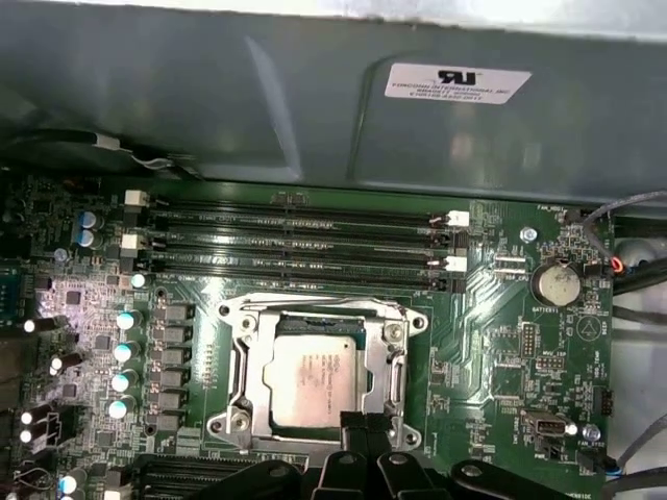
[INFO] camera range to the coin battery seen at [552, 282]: 20 cm.
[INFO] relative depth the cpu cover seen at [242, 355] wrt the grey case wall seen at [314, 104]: 8 cm.
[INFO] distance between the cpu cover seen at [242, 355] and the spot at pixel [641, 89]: 17 cm.
